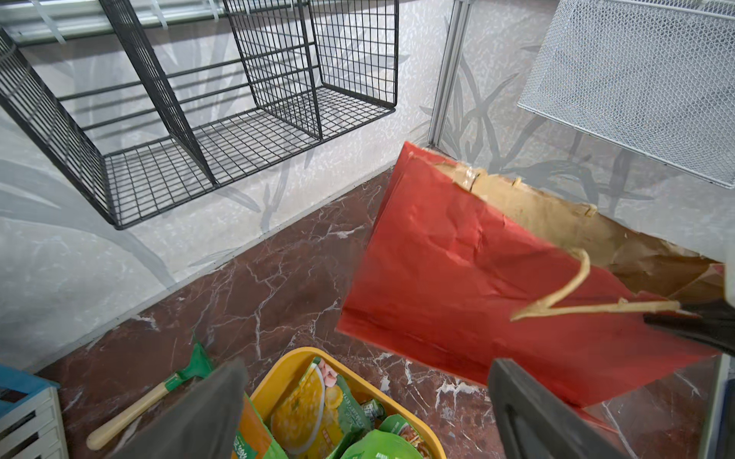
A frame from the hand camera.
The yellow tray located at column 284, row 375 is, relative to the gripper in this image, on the left.
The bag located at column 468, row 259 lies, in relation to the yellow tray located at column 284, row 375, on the right side of it in the image.
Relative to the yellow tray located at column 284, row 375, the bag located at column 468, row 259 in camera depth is closer.
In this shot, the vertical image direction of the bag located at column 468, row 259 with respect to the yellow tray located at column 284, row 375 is up.
